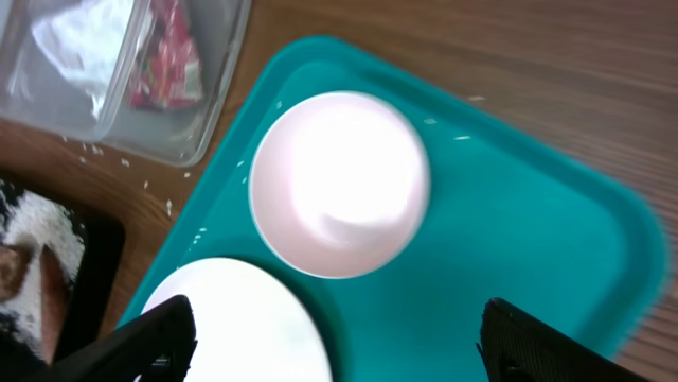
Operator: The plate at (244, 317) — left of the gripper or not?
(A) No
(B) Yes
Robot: (B) Yes
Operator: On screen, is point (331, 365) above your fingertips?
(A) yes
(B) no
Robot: (B) no
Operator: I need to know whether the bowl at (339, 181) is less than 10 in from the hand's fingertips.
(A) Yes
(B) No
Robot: (A) Yes
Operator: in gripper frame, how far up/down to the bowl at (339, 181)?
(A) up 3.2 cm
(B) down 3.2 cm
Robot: (B) down 3.2 cm
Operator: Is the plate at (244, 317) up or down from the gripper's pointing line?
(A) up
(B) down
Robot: (B) down
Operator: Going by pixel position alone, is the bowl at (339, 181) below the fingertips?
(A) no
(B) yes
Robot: (A) no
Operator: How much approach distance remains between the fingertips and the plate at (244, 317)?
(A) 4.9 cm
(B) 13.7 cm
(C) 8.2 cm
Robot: (B) 13.7 cm
